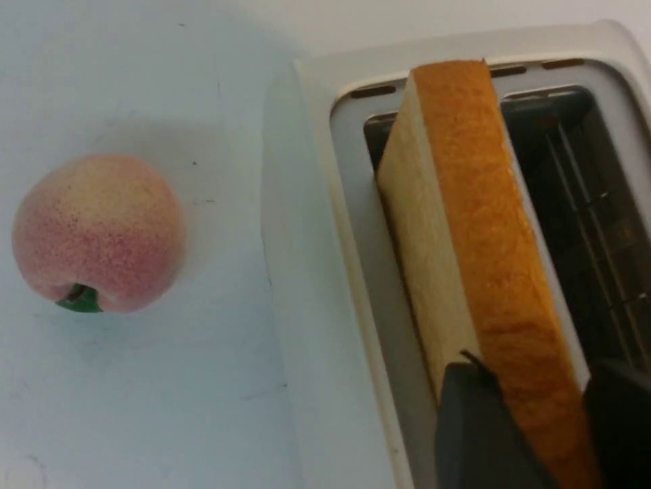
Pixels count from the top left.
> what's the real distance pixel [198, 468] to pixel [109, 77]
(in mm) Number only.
217
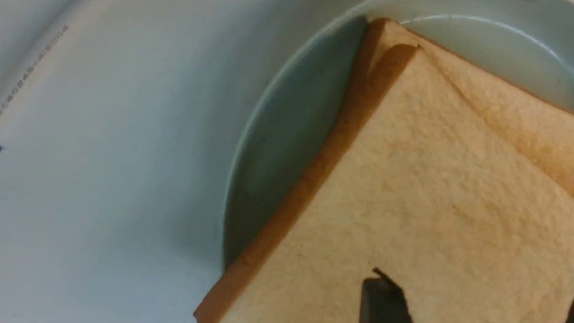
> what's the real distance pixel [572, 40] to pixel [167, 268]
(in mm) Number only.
181
